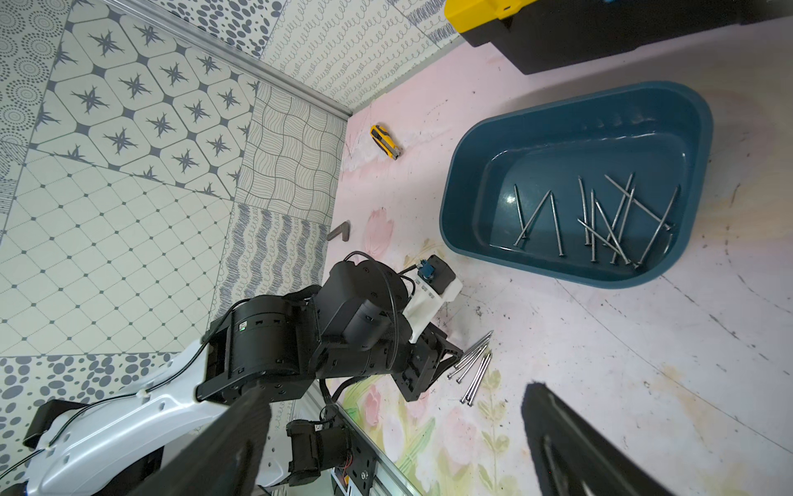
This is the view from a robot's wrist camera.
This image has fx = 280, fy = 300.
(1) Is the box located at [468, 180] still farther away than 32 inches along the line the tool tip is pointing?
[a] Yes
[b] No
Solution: [b]
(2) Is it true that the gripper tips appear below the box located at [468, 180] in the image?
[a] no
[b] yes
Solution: [b]
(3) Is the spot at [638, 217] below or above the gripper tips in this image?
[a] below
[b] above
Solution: [b]
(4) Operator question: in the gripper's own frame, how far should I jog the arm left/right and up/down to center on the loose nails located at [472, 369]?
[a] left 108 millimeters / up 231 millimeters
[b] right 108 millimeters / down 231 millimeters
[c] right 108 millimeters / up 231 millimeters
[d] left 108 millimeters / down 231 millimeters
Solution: [b]
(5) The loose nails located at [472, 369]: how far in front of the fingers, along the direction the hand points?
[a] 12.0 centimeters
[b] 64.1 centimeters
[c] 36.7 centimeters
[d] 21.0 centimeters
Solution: [d]
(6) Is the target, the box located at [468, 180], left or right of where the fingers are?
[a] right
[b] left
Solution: [a]
